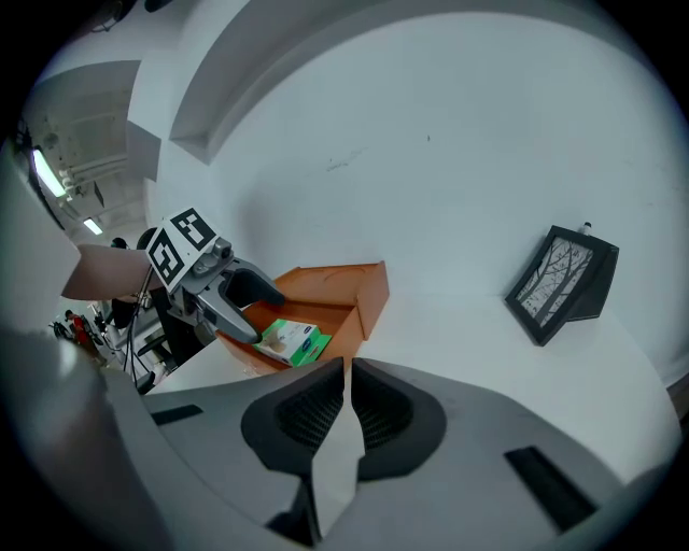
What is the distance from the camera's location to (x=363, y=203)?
1.013ft

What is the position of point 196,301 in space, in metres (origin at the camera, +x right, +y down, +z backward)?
(-0.192, 0.032, -0.169)

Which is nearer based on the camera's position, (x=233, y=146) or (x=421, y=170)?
(x=421, y=170)

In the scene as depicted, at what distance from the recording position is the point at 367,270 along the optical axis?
32.8 cm

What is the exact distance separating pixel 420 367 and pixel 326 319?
173 mm

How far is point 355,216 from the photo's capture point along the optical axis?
0.327m

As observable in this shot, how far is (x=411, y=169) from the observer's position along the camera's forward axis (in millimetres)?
243

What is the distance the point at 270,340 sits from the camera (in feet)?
0.846

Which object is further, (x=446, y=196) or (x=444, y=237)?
(x=444, y=237)

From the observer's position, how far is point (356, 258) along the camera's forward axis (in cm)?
36.5

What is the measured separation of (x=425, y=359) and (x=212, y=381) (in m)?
0.343

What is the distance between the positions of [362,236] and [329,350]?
0.242 meters

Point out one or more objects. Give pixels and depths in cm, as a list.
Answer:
- package [293, 340]: 24.7 cm

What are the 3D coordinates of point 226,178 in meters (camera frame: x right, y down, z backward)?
(-0.439, -0.371, -0.478)

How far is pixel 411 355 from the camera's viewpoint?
0.659 ft

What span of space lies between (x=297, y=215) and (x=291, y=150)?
166 millimetres

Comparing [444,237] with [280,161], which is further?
[280,161]

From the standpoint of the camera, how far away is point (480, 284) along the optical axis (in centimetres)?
25.8
